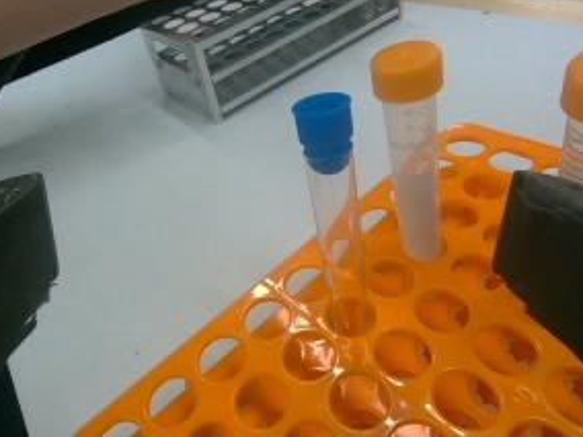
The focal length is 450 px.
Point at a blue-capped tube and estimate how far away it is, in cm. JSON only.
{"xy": [323, 111], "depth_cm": 12.2}
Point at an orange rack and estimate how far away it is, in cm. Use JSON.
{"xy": [454, 370], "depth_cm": 14.1}
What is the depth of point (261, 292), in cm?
18.1
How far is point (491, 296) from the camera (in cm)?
15.7
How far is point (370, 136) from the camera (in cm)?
32.5
